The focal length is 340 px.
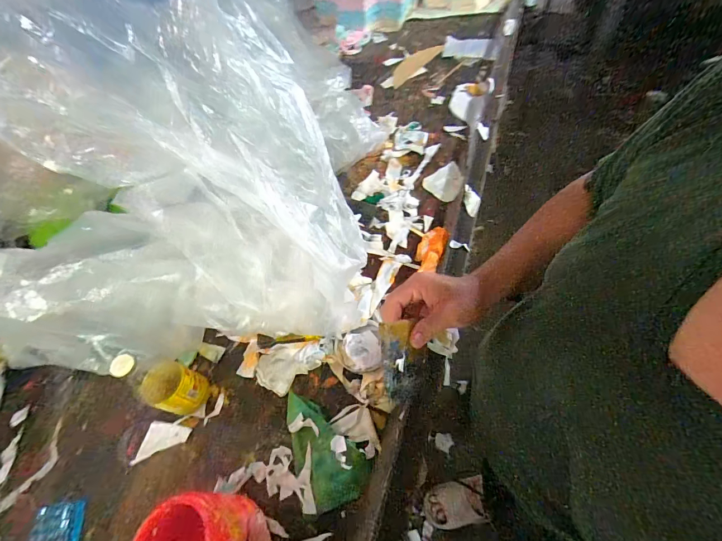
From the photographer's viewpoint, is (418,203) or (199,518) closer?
(199,518)

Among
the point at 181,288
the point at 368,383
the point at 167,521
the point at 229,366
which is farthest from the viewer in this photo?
the point at 229,366

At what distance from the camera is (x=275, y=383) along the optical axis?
22.16 inches

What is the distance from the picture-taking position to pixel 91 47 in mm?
361

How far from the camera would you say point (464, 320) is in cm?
40.7

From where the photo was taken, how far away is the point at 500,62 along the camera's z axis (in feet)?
3.597

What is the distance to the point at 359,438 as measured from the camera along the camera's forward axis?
0.506m

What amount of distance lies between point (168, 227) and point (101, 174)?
12.9cm

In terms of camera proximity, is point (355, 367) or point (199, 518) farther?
point (355, 367)

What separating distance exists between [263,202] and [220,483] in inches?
16.43

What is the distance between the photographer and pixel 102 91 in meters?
0.383

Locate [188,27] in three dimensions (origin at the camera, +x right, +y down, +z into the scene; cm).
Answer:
(-18.8, -26.6, 37.3)

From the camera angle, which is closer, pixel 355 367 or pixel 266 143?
pixel 266 143

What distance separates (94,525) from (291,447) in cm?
30.6

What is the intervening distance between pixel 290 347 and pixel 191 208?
0.864 ft

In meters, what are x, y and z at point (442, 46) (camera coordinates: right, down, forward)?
(0.267, -0.736, 1.117)

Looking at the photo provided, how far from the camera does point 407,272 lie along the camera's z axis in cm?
66.3

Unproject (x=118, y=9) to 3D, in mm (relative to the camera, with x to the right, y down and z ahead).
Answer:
(-263, -284, 371)

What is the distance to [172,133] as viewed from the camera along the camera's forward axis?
15.52 inches

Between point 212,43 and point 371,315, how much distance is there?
438 mm

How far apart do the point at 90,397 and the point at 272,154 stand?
21.31 inches

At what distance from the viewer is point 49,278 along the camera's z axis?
39.7cm

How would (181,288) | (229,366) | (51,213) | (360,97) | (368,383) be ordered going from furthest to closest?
(360,97) > (51,213) > (229,366) > (368,383) > (181,288)
